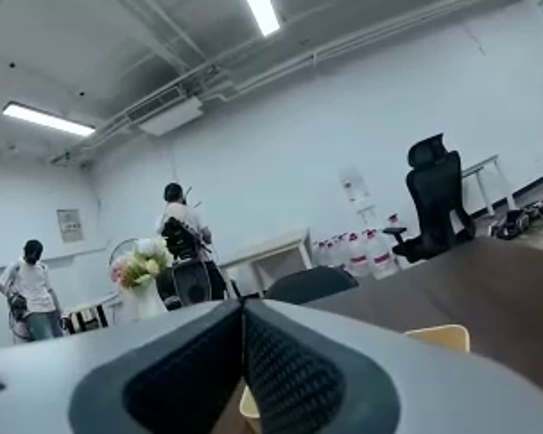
Operator: At what distance from the camera does the spot at pixel 289,128 appear? (in m) Round it.
Robot: About 3.4 m.
Operator: At what distance from the camera does the spot at pixel 393,194 appear? (in m) Round it.
Robot: About 3.2 m.
Operator: At what distance from the camera does the spot at pixel 81,6 appear? (in m) Round it.
Robot: About 1.6 m.
